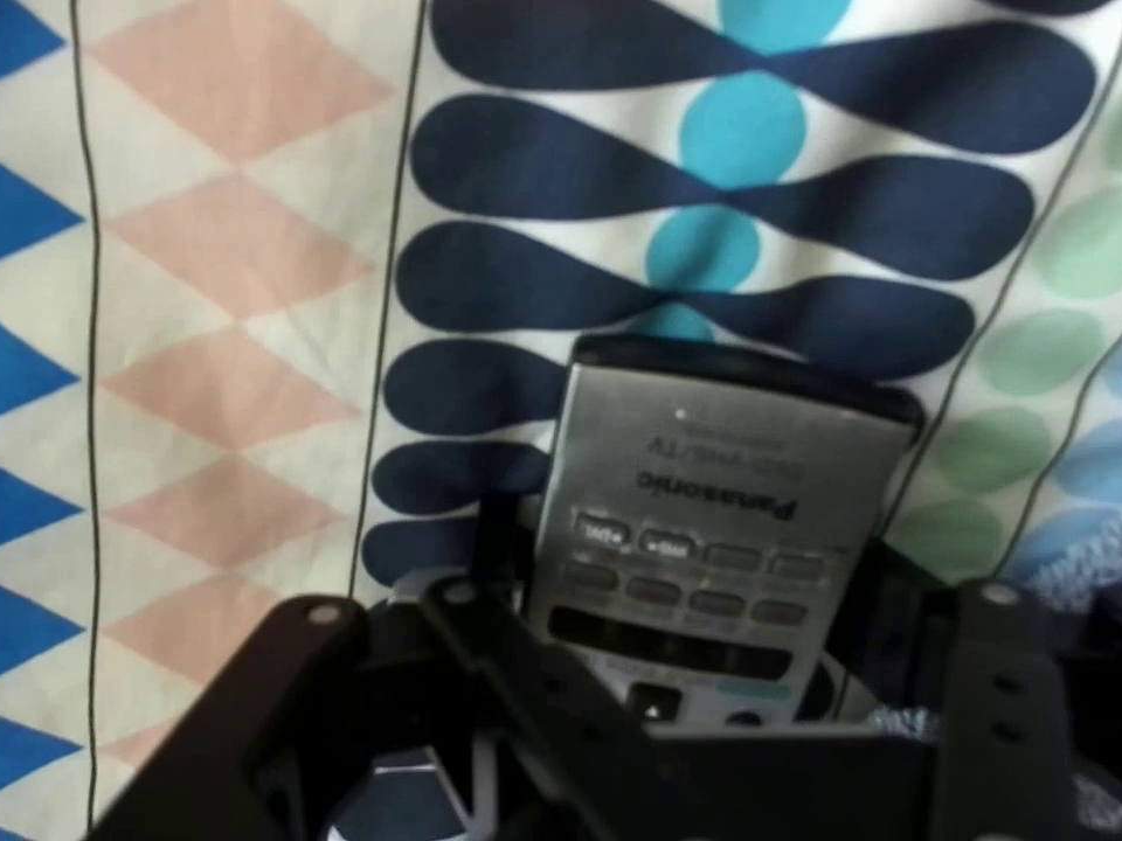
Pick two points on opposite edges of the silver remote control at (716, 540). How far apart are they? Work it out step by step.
Physical span ≈ 5.0 cm
Endpoints: (545, 494), (850, 576)
Span in the image = √((850 − 545)² + (576 − 494)²) = 316 px
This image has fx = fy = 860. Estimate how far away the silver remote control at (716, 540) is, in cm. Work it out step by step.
Distance = focal length × physical span / span in the image = 860 × 5.0 / 316 = 13.6 cm
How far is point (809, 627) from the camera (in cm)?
14.4
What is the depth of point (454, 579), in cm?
12.5
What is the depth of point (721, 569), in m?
0.142
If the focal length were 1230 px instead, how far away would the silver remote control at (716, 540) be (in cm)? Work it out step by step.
Distance = focal length × physical span / span in the image = 1230 × 5.0 / 316 = 19.5 cm
